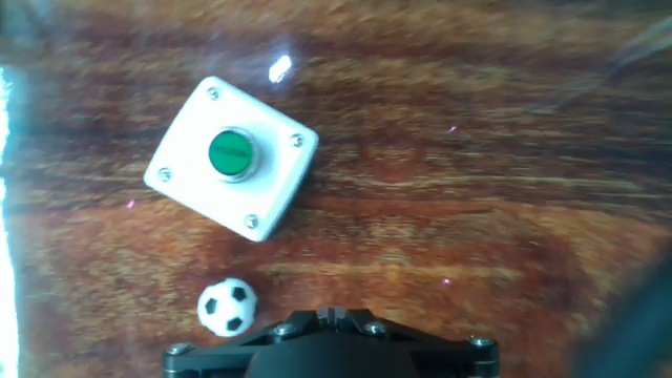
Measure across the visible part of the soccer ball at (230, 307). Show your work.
Real span: about 3.5 cm
Opposite edges: (197, 307), (255, 307)
Span in the image = 255 - 197 = 58 px
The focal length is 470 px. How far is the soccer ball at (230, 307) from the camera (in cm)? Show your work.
Depth = focal length * real span / span in the image = 470 * 3.5 / 58 = 28.4 cm
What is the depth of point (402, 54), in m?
0.355
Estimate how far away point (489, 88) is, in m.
0.358
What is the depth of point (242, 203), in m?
0.257
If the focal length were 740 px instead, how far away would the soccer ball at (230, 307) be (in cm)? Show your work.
Depth = focal length * real span / span in the image = 740 * 3.5 / 58 = 44.7 cm
